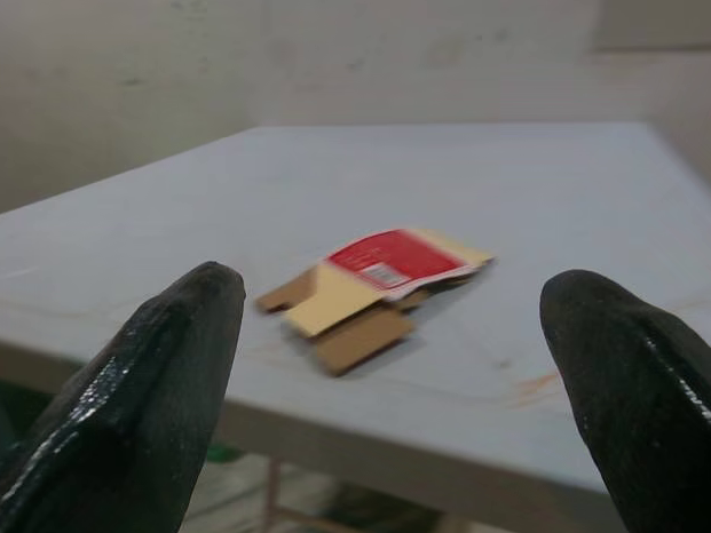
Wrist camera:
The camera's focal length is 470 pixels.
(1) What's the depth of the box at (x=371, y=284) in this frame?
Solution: 32.1 cm.
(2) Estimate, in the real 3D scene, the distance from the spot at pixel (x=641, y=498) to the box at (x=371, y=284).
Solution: 25.4 cm.
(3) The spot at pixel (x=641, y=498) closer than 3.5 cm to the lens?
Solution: Nope.
